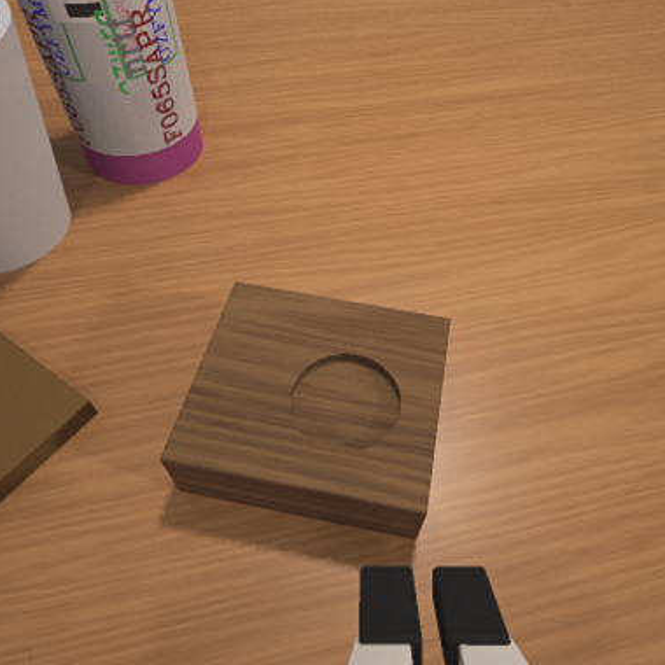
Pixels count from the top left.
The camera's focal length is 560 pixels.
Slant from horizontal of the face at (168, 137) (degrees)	90
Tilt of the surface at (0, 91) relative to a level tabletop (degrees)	82
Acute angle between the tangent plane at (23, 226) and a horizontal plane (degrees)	82
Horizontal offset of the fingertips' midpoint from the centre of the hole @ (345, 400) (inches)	2.1
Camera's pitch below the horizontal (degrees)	55
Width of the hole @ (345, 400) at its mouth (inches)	1.2
